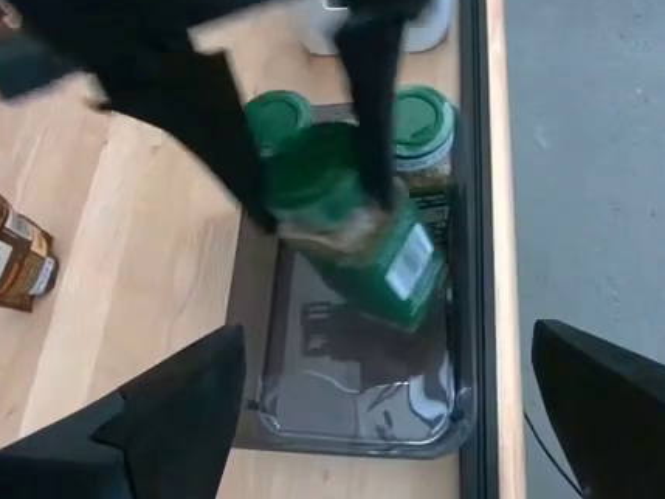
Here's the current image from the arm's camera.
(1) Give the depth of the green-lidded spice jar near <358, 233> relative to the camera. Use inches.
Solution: It's about 7.5 inches away.
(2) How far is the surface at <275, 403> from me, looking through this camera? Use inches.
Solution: I'd say 12.6 inches.
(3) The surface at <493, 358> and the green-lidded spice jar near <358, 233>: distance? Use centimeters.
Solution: I get 14.4 centimeters.
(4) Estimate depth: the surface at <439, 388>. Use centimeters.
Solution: Around 30.4 centimeters.
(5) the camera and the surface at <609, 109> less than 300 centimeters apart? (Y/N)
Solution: Y
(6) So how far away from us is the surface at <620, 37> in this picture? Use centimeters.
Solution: That's 138.0 centimeters.
